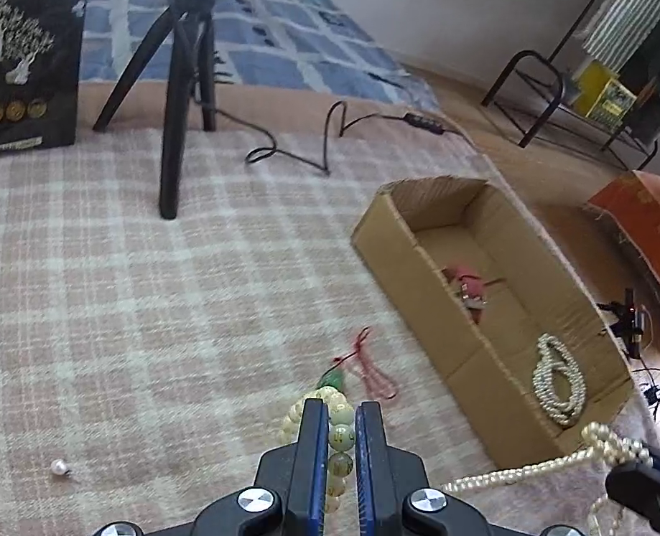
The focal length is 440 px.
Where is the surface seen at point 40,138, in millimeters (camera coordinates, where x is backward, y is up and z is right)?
(-308, 116, -246)

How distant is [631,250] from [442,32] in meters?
1.230

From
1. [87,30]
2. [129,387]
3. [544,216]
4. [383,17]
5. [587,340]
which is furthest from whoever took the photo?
[383,17]

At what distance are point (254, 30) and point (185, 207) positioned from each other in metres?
0.506

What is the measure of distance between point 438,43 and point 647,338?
4.925 ft

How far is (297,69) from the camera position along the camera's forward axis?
2.059ft

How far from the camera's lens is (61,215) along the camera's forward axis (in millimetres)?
288

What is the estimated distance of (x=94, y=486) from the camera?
187 mm

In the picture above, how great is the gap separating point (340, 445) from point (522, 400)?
183mm

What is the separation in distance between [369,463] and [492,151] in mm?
1652

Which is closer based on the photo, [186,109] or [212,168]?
[186,109]

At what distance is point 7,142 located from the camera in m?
0.289

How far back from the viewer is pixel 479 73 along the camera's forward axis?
2.006 m

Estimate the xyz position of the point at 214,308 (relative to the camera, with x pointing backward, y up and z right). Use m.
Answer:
(-0.291, -0.026, -0.078)

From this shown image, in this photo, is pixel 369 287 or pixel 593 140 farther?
pixel 593 140

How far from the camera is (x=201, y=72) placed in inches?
13.66

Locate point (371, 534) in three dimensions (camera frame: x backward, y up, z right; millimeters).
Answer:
(-71, -49, 8)

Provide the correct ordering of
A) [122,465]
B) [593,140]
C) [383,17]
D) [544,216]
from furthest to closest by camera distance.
[593,140] → [383,17] → [544,216] → [122,465]

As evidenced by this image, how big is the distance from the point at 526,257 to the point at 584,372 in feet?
0.430

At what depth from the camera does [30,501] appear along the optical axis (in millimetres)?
166

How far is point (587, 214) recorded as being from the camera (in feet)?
5.223

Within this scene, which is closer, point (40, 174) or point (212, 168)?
point (40, 174)

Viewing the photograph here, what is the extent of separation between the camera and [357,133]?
52.2 centimetres
